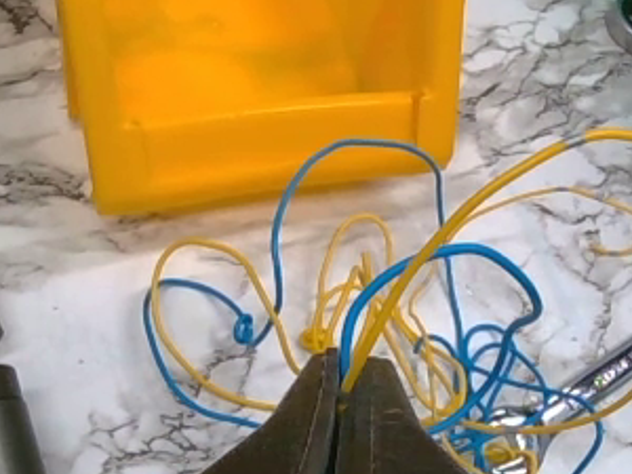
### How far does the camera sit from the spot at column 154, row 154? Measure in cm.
I'd estimate 25.0 cm.

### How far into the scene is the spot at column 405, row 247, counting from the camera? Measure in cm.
I'd estimate 29.9 cm.

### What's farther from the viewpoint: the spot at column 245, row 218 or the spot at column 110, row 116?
The spot at column 245, row 218, it's more distant.

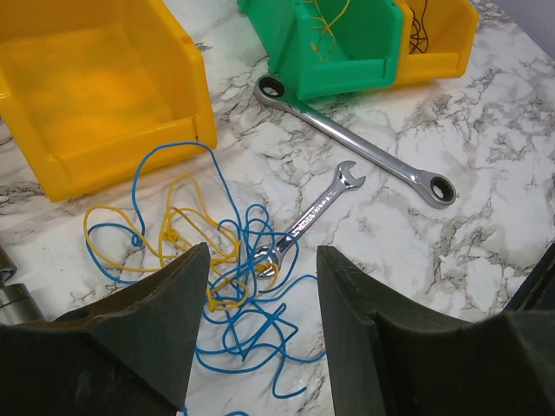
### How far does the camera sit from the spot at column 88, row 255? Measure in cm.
I'd estimate 22.9 cm.

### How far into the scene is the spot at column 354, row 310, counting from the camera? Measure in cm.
I'd estimate 8.5 cm.

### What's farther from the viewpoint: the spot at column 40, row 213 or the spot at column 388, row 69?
The spot at column 388, row 69, it's more distant.

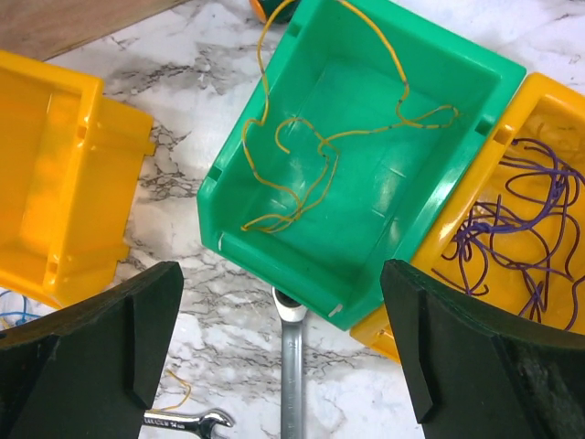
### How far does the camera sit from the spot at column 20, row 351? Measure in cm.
I'd estimate 6.3 cm.

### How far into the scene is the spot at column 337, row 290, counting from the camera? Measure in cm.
I'd estimate 24.3 cm.

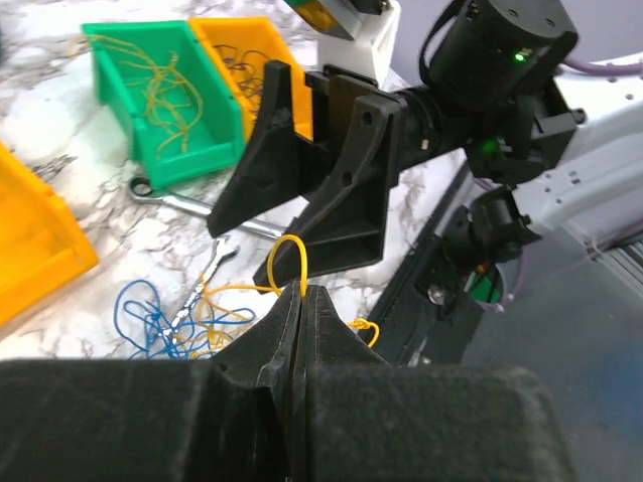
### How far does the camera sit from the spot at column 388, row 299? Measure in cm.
I'd estimate 52.7 cm.

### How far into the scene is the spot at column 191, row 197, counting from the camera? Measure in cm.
I'd estimate 47.4 cm.

